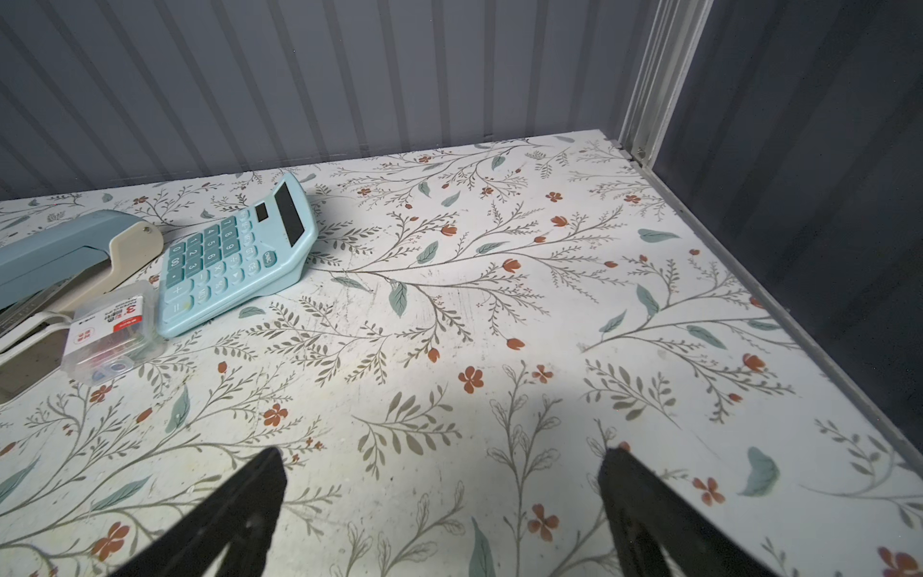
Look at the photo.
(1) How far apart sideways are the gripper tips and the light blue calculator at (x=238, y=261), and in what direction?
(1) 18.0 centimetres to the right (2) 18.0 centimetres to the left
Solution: (2) 18.0 centimetres to the left
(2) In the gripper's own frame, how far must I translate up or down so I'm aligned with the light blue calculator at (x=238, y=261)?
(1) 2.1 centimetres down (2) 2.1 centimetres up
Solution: (1) 2.1 centimetres down
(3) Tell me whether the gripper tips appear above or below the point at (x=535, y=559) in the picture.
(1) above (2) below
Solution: (1) above
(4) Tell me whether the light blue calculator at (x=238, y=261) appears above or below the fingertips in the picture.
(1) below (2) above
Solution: (2) above
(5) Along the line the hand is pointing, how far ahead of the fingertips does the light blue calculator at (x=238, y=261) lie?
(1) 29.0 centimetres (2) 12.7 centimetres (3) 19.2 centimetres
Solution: (3) 19.2 centimetres
